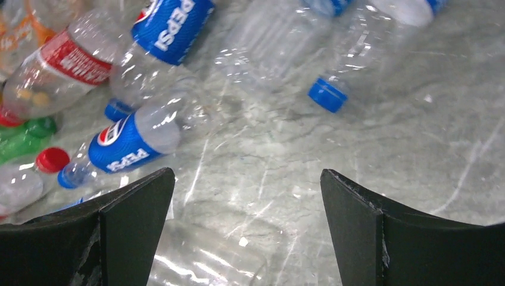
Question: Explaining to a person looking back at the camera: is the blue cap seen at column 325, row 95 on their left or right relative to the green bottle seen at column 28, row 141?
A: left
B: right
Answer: A

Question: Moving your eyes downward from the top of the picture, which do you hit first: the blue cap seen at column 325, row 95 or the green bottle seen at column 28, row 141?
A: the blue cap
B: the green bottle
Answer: A

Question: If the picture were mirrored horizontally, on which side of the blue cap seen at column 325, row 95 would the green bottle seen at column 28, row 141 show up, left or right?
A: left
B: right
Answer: B

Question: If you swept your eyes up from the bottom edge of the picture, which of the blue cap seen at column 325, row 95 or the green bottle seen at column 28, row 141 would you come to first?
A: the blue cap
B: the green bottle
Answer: B

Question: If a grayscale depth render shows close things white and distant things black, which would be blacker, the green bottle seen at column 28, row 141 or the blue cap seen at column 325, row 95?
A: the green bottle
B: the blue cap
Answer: A

